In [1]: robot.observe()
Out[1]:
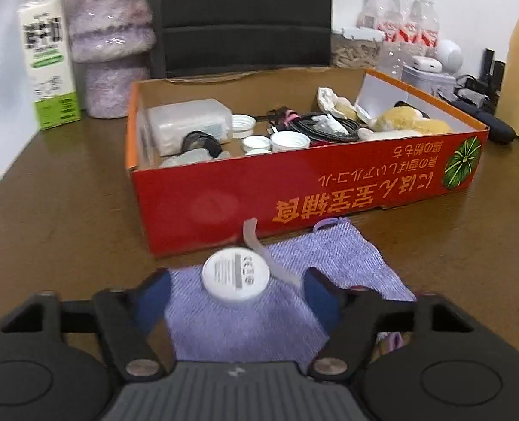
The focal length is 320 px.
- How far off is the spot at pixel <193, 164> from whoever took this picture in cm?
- About 16.9cm
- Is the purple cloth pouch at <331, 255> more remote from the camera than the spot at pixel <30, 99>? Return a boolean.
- False
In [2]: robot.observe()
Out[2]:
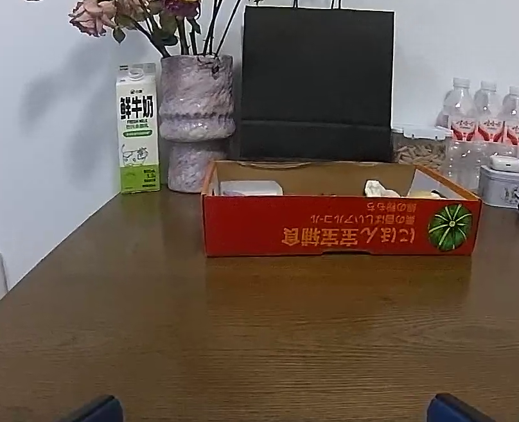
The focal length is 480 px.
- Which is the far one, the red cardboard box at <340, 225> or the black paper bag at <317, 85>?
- The black paper bag
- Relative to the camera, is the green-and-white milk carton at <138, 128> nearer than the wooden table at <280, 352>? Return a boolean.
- False
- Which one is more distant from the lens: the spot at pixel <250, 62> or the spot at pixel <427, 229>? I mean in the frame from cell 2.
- The spot at pixel <250, 62>
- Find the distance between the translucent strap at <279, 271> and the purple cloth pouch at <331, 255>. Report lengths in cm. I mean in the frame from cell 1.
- About 3.6cm
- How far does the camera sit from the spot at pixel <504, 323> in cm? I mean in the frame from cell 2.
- About 37.7cm
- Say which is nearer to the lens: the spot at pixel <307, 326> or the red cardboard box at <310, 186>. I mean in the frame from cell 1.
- The spot at pixel <307, 326>
